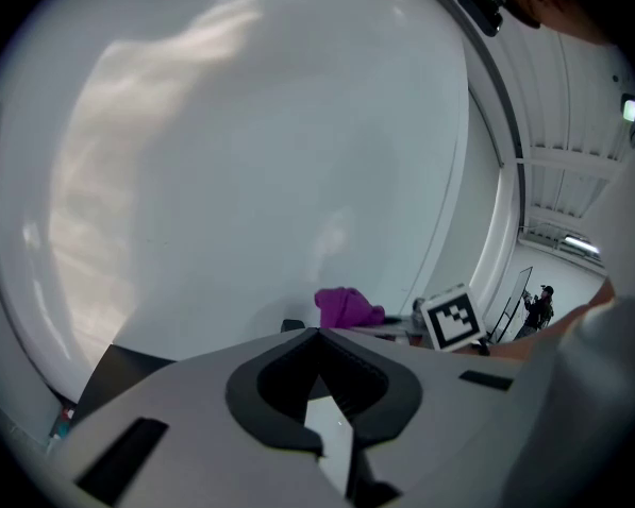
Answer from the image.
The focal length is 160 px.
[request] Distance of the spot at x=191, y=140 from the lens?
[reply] That's 6.7 inches.
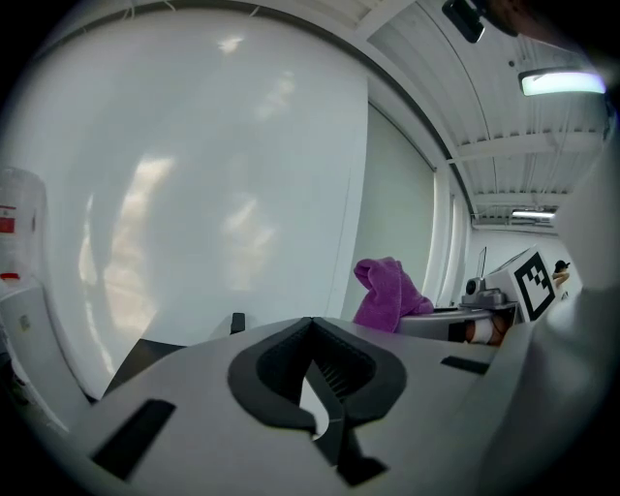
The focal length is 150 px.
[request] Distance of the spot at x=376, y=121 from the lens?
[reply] That's 40.5 inches.
